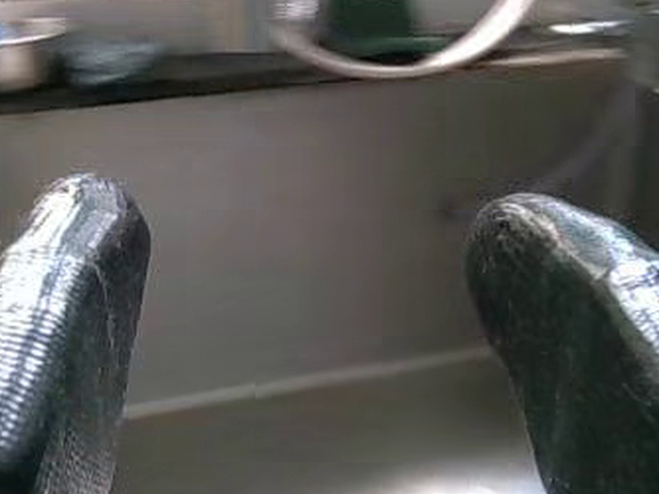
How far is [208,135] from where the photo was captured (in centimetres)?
48.5

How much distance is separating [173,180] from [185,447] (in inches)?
7.09

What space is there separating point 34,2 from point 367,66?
0.21 metres

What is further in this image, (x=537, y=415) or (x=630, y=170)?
(x=630, y=170)

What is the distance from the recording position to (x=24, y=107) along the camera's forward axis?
0.44 m

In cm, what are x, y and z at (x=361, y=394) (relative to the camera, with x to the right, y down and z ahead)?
(2.1, 10.5, 58.5)

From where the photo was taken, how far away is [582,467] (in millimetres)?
80

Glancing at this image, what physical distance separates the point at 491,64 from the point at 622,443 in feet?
1.58

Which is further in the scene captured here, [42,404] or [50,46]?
[50,46]

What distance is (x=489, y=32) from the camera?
51.8cm

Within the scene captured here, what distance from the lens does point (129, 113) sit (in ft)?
1.51

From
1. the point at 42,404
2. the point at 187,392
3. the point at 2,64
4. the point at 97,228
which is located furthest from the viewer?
the point at 187,392

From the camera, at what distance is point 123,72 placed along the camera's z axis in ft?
1.48

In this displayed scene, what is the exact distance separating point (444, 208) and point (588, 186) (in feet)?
0.37

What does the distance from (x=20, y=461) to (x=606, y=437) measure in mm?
50

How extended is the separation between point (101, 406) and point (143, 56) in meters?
0.41

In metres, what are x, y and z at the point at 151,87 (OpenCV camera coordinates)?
(-0.106, -0.095, 0.459)

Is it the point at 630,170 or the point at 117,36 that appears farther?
the point at 630,170

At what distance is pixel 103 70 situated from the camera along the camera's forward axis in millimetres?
450

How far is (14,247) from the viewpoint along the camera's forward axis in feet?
0.24

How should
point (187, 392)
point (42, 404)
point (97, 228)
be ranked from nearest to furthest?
point (42, 404) < point (97, 228) < point (187, 392)

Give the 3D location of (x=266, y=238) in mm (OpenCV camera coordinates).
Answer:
(-43, -6, 530)

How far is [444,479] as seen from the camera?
52.0 centimetres
